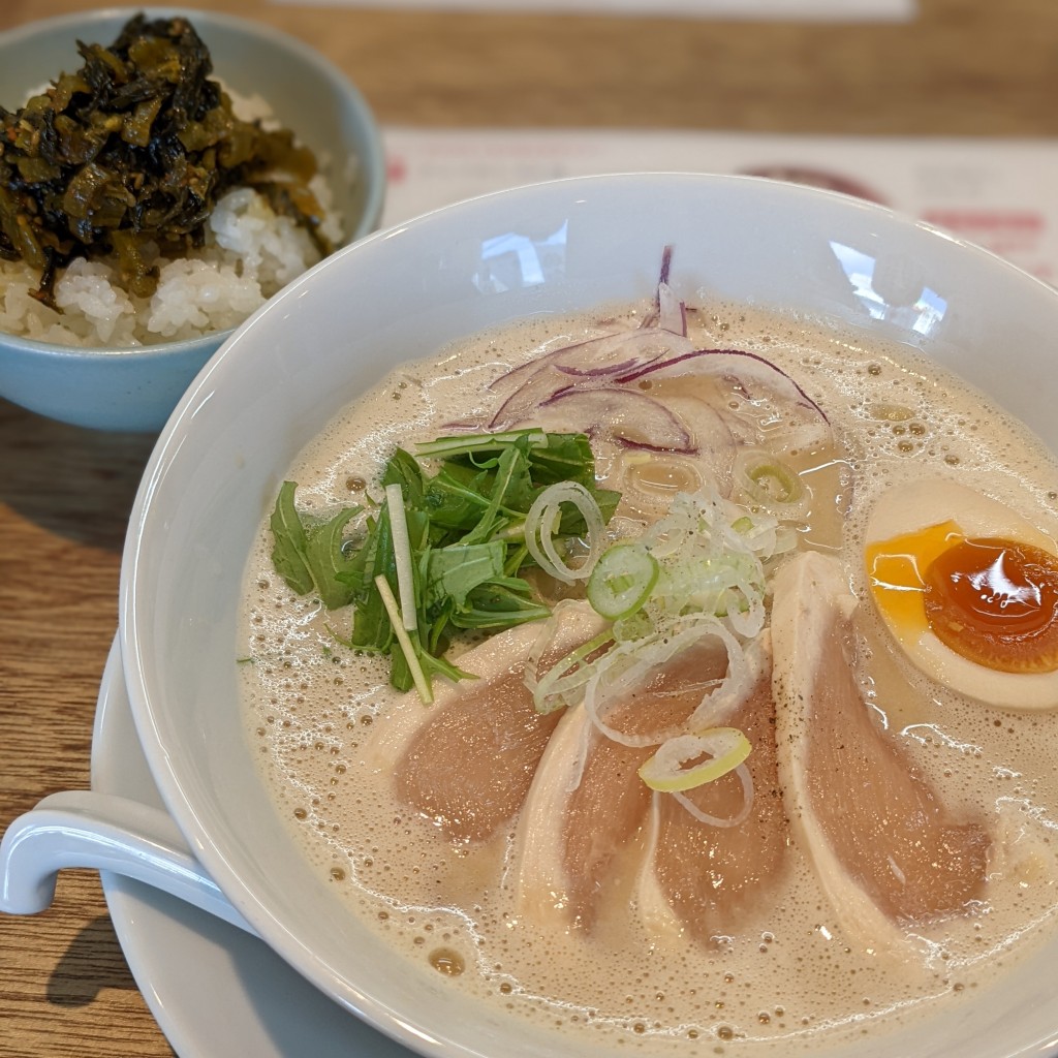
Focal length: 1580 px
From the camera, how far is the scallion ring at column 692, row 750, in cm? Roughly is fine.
About 27cm

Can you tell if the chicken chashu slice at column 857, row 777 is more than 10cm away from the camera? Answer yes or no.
Yes

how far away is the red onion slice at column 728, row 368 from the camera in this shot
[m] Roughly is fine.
About 0.34m

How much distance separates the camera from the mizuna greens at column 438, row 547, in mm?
About 300mm

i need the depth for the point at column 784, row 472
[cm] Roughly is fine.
About 33cm

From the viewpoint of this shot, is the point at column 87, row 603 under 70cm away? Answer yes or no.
Yes

